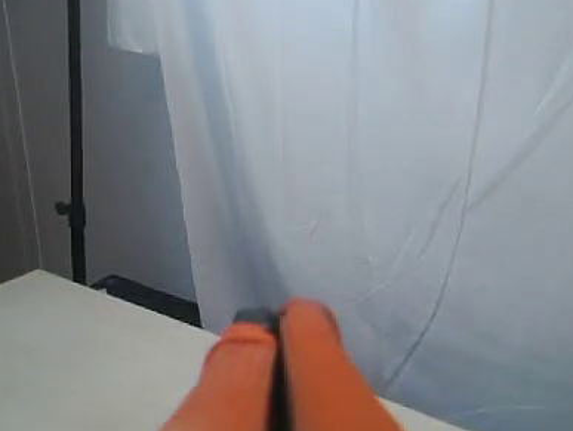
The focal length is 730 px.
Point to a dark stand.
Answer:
(73, 62)

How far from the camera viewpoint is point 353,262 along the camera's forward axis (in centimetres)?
100.7

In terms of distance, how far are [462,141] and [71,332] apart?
1.848 feet

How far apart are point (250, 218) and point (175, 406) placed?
35.9 centimetres

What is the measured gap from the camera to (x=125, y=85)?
151.4cm

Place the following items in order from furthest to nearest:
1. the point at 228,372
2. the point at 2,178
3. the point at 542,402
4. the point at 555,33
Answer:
the point at 2,178
the point at 542,402
the point at 555,33
the point at 228,372

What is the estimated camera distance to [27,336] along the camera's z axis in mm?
980

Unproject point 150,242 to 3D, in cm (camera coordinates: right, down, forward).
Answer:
(-30.0, 5.8, 161.4)

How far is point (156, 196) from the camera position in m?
1.558

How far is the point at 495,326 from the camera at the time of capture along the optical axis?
0.892m

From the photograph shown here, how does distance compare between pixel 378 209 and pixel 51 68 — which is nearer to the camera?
pixel 378 209

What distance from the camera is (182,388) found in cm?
85.6

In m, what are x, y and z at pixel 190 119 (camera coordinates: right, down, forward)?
(-0.152, -0.152, 1.141)

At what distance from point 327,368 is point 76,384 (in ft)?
2.733

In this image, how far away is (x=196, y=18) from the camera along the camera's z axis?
1.080m

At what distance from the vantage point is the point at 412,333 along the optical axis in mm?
977

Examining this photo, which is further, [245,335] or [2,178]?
[2,178]

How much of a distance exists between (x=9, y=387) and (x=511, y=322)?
59.2 centimetres
